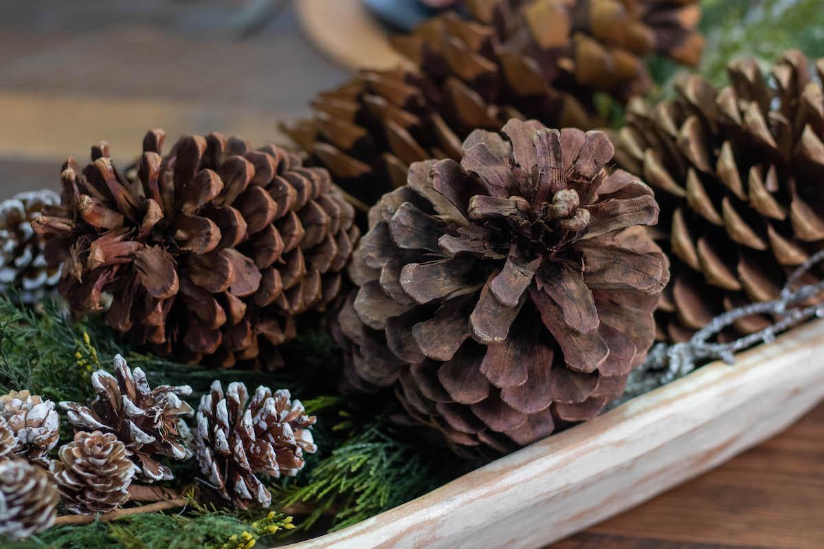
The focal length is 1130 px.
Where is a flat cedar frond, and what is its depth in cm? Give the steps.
Position in the image: (368, 477)
Edges: (282, 503), (446, 453)
Apparent span = √((446 - 282)² + (503 - 453)²) = 171 px
Actual span ≈ 5.5 cm
Distance from the camera = focal length · actual span / apparent span = 1130 · 5.5 / 171 = 36.3 cm
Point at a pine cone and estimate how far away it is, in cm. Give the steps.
Position in the image: (508, 285)
Edges: (396, 391), (624, 171)
Apparent span = √((624 - 396)² + (391 - 171)²) = 317 px
Actual span ≈ 9.3 cm
Distance from the camera = focal length · actual span / apparent span = 1130 · 9.3 / 317 = 33.2 cm
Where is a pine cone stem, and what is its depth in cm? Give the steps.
Position in the image: (120, 512)
Edges: (54, 523), (187, 502)
Apparent span = √((187 - 54)² + (523 - 502)²) = 135 px
Actual span ≈ 3.9 cm
Distance from the camera = focal length · actual span / apparent span = 1130 · 3.9 / 135 = 32.6 cm
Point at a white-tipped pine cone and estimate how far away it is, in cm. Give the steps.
Position in the image: (249, 440)
Edges: (212, 486), (289, 394)
Apparent span = √((289 - 212)² + (486 - 394)²) = 120 px
Actual span ≈ 3.6 cm
Distance from the camera = focal length · actual span / apparent span = 1130 · 3.6 / 120 = 33.9 cm
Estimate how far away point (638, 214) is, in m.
0.324
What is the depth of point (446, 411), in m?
0.341
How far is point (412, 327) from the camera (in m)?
0.335
